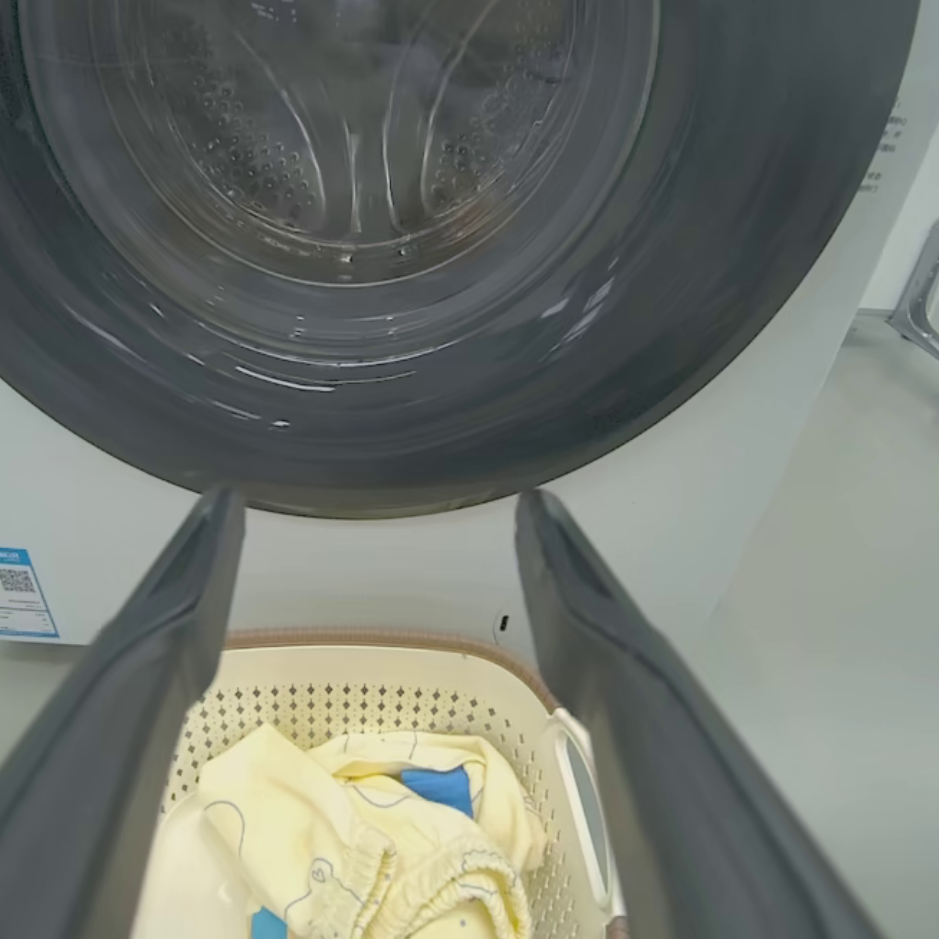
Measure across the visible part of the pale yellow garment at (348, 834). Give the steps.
True size ≈ 19.7 cm
Endpoints: (214, 829), (542, 842)
Size in the image = √((542 - 214)² + (842 - 829)²) = 328 px
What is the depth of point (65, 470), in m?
0.464
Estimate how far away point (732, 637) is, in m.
0.641
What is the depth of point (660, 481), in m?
0.451
